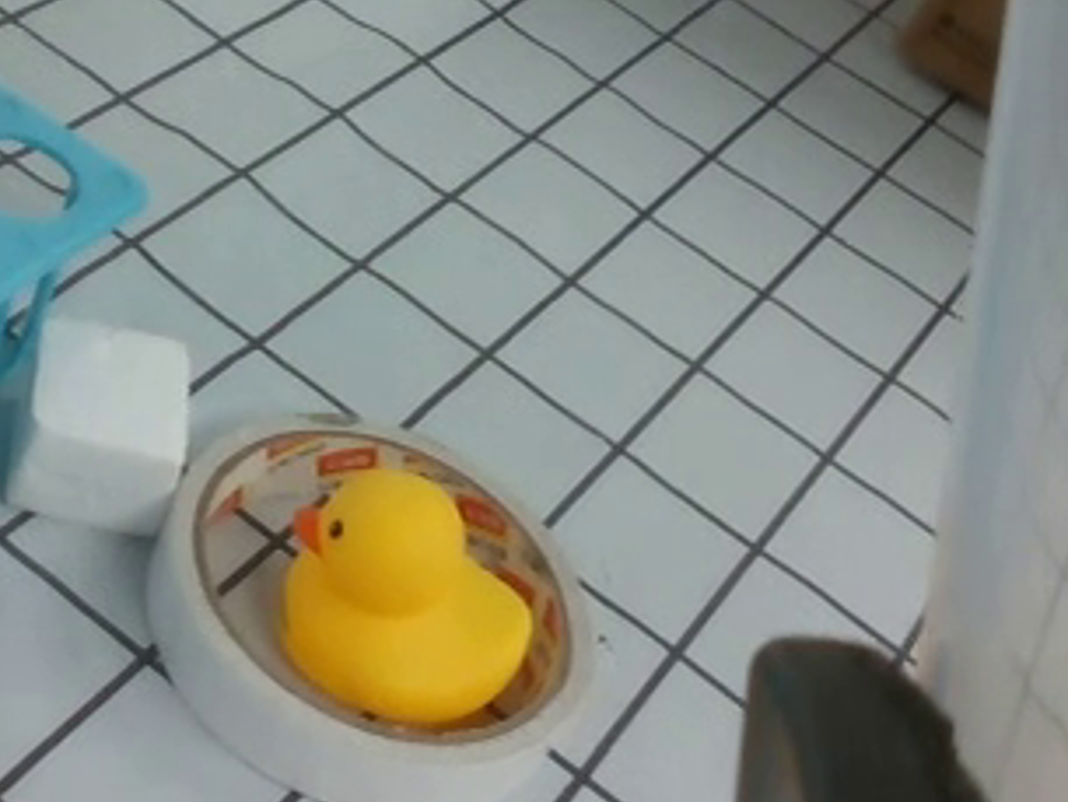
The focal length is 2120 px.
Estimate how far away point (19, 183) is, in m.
0.527
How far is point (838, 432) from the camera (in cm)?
55.6
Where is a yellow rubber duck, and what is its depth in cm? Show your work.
Location: (400, 628)
Edges: (320, 506), (465, 713)
Apparent size = √((465 − 320)² + (713 − 506)²) = 253 px
Real size ≈ 5.0 cm
Distance from the camera = focal length × real size / apparent size = 2120 × 5.0 / 253 = 41.9 cm
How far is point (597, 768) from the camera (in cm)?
43.9
